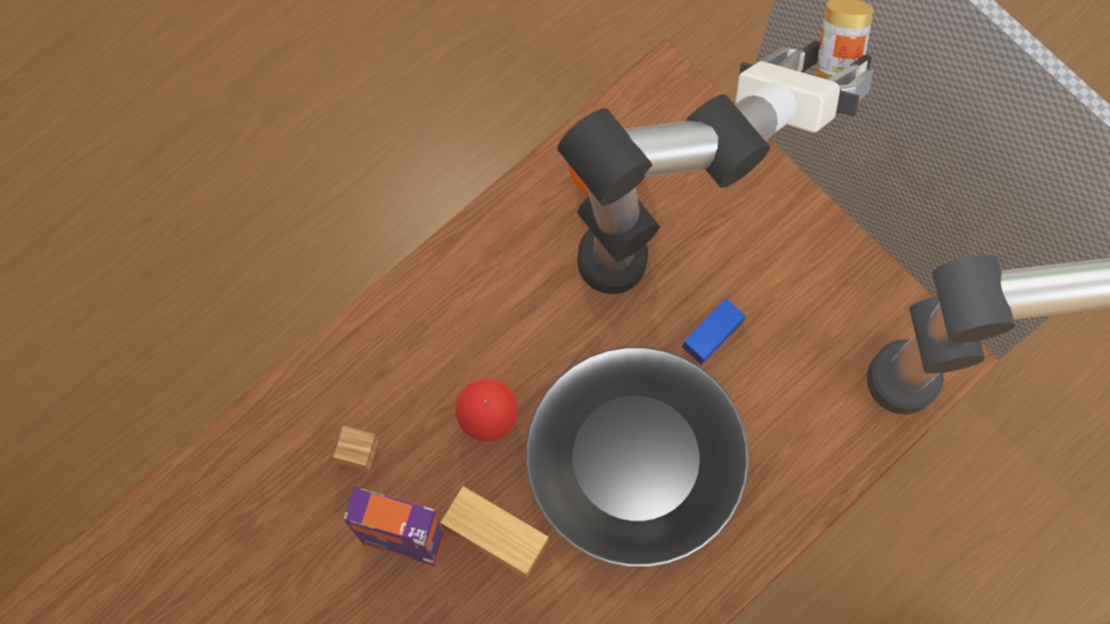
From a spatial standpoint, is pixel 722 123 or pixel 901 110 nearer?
pixel 722 123

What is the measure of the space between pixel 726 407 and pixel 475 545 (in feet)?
1.016

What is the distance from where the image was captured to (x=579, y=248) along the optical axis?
66.27 inches

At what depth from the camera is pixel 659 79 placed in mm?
1780

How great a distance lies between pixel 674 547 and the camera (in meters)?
1.604

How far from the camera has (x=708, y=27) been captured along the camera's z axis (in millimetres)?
2706

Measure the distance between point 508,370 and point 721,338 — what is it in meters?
0.237

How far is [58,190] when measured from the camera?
2600 mm

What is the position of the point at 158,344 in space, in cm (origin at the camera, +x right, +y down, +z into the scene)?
(-66.3, 5.4, 252.3)

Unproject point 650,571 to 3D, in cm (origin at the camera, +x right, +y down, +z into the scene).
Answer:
(10.2, 27.7, 161.4)

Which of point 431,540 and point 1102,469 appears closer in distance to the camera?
point 431,540

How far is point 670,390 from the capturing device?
5.453 feet

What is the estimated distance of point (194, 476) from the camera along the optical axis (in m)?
1.637

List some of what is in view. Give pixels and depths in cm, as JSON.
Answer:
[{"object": "cube", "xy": [355, 448], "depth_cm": 161.2}]

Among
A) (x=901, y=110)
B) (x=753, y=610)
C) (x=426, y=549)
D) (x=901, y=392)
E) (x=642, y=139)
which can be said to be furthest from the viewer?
(x=753, y=610)

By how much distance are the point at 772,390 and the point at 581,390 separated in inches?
8.35

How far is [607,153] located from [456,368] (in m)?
0.422

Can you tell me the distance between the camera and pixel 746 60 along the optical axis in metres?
2.688
